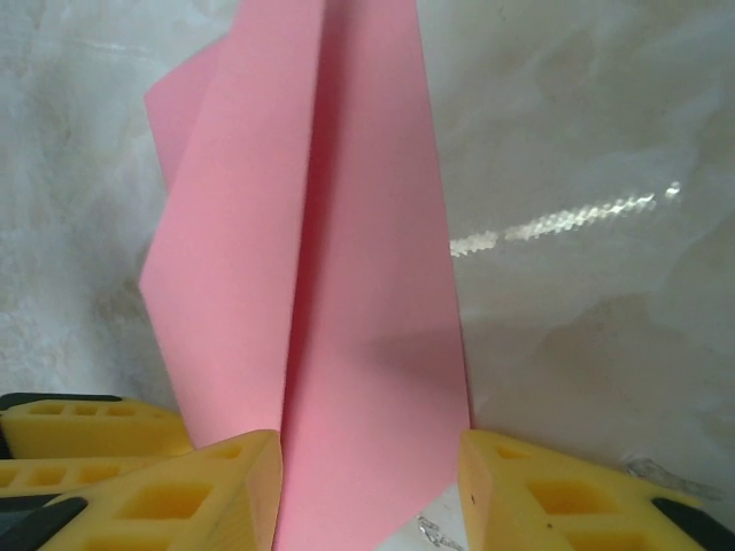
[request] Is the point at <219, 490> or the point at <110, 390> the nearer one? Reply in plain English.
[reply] I'd say the point at <219, 490>.
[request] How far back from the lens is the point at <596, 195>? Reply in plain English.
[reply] Approximately 7.2 cm.
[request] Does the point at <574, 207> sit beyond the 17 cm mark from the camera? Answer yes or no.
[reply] no
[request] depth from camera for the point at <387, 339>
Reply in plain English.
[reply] Maybe 10.3 cm.
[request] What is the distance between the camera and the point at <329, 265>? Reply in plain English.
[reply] Somewhere near 11.0 cm.
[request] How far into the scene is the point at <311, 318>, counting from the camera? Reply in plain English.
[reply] It's roughly 11.7 cm from the lens.
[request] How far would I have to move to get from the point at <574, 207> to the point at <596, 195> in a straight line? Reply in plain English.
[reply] I'd say 0.4 cm.
